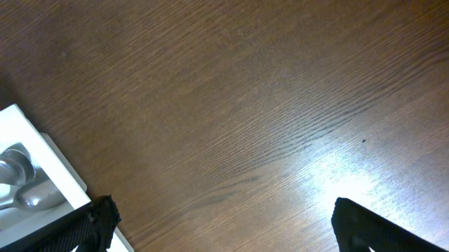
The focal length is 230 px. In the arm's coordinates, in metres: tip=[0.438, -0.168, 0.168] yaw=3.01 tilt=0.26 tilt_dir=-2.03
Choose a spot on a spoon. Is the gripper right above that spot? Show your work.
Spoon: pixel (38, 196)
Where the gripper would land: (210, 128)
Offset right in the picture: about -0.190 m
Offset up in the picture: about -0.072 m
Picture right, in the arm's axes = (cos(yaw), sin(yaw)) = (cos(3.01), sin(3.01)) = (-0.991, 0.131)
Picture up, in the arm's axes = (-sin(yaw), cos(yaw)) = (-0.131, -0.991)
Move = offset right * picture right + offset up * picture up = -0.190 * (-0.991, 0.131) + (-0.072) * (-0.131, -0.991) = (0.198, 0.046) m
New position = tip + move = (0.438, -0.168) + (0.198, 0.046) = (0.636, -0.122) m
Distance to move = sqrt(0.198^2 + 0.046^2) = 0.203 m
Lined up (within 0.02 m)? 0.203 >= 0.02, so no
